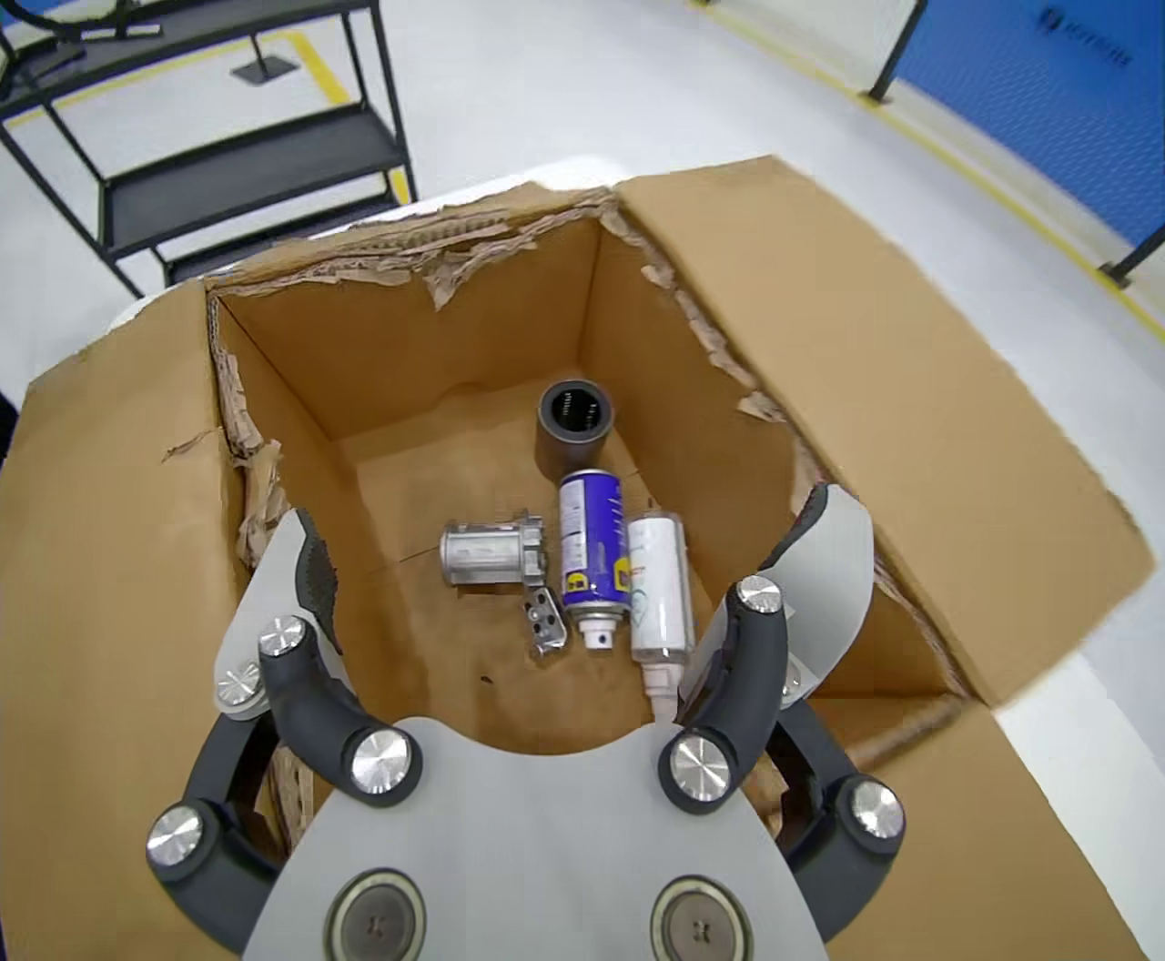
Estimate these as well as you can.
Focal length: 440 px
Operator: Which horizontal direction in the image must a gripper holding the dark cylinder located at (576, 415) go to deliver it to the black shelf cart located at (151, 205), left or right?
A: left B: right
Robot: A
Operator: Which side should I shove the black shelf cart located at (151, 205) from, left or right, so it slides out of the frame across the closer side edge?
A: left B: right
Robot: B
